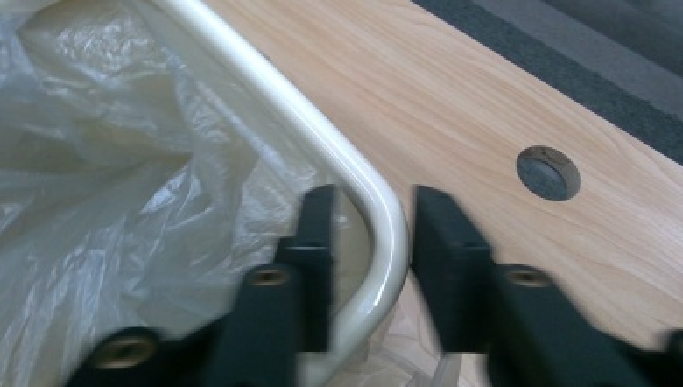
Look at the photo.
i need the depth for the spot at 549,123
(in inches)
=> Close to 12.4 in.
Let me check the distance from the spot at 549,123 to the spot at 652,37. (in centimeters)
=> It's about 141.7 cm.
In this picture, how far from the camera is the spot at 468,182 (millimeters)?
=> The spot at 468,182 sits about 281 mm away.
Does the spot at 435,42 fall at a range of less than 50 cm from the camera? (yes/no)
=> yes
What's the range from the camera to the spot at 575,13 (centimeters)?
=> Its depth is about 134.3 cm.
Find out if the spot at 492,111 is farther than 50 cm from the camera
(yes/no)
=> no
